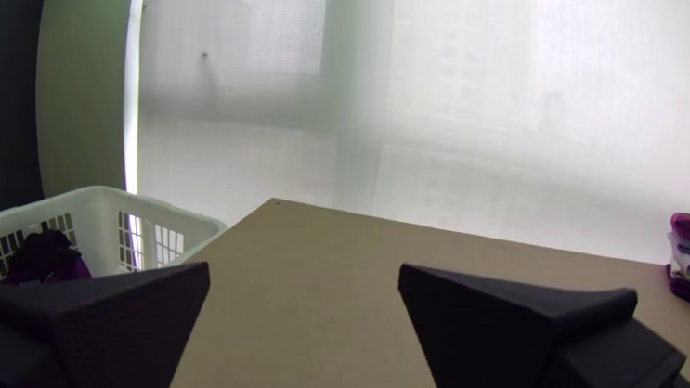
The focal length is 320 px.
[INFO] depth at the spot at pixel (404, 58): 54.2 cm
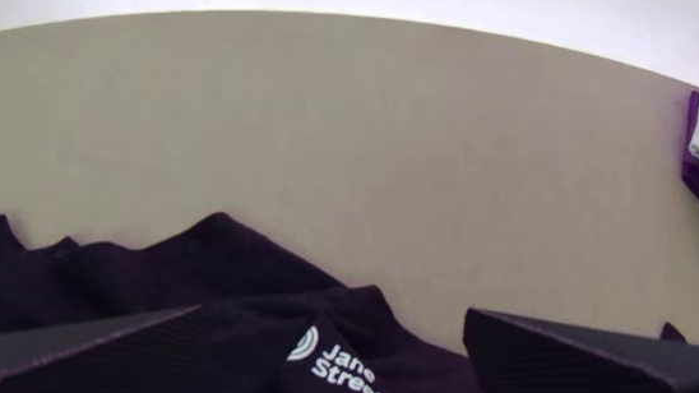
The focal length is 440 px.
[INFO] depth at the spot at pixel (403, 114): 32.9 cm
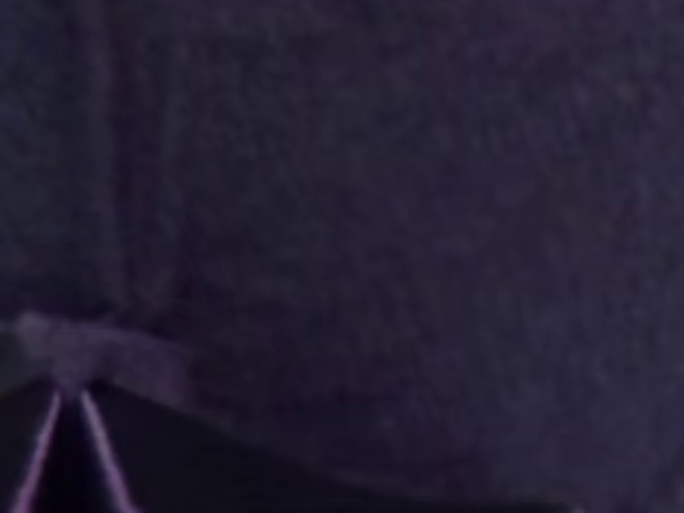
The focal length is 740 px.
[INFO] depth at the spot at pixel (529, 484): 22.4 cm
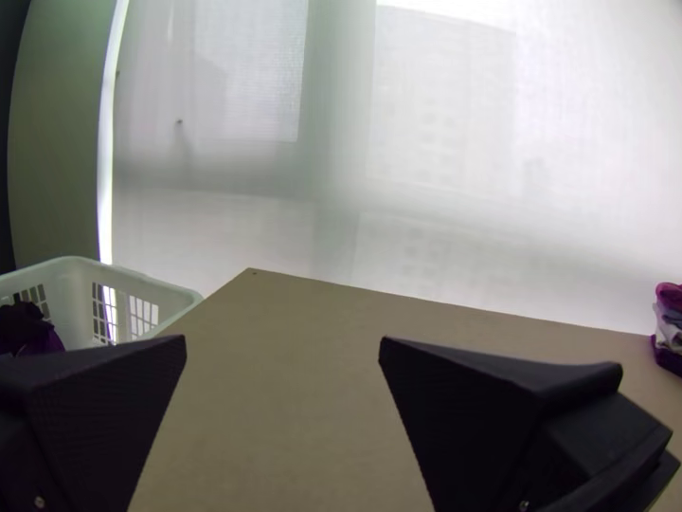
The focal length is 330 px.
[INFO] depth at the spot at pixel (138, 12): 50.9 cm
